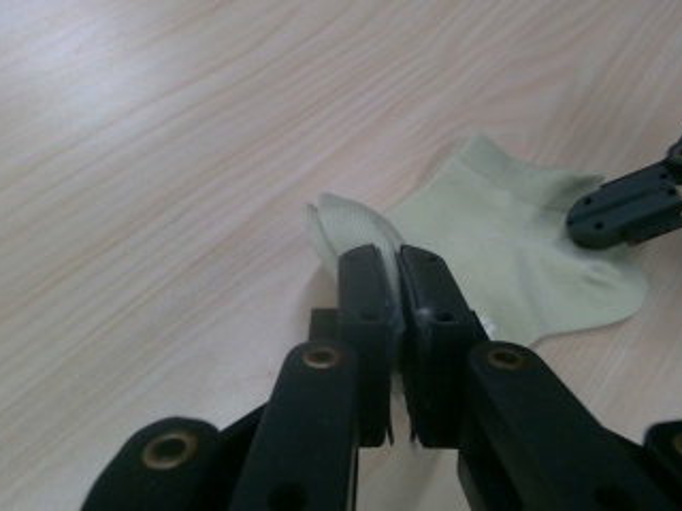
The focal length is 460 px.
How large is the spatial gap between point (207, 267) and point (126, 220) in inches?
1.56

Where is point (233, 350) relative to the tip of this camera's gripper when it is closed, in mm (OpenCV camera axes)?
(-49, 27, 55)

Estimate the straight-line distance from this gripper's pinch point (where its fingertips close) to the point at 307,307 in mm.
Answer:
71

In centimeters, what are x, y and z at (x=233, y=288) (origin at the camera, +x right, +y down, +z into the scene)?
(-4.2, 1.3, 17.9)

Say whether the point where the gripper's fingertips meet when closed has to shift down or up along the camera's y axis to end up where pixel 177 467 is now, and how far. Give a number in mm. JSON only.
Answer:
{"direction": "down", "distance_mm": 18}

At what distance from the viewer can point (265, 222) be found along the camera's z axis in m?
0.19

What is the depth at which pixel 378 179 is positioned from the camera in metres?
0.21

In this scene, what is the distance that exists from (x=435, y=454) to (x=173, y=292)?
112 millimetres

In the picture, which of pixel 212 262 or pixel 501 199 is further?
pixel 501 199

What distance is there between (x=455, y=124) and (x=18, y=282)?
20.2 cm

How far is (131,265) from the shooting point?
7.05 inches

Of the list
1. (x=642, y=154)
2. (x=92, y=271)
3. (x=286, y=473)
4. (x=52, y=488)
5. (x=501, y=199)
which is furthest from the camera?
(x=642, y=154)

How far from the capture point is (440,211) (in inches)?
7.94

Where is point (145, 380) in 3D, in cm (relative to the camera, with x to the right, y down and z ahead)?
(-6.8, 4.3, 16.1)

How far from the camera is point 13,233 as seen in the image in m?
0.18

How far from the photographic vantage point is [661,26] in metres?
0.29

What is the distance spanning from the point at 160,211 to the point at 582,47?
0.26 meters

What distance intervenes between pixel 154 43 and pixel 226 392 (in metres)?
0.18

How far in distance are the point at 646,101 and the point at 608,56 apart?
3.7 cm

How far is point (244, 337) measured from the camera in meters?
0.17

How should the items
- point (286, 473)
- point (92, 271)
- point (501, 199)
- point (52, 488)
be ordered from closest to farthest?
1. point (286, 473)
2. point (52, 488)
3. point (92, 271)
4. point (501, 199)

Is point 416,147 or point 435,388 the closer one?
point 435,388

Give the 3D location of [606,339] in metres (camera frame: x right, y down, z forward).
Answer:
(0.109, 0.034, 0.188)

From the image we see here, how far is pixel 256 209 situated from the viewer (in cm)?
19.6

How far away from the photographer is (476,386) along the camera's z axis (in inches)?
2.70

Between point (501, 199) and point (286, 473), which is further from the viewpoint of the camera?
point (501, 199)

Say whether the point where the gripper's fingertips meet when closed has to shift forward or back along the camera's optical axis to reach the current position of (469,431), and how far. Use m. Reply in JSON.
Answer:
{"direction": "back", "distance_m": 0.037}
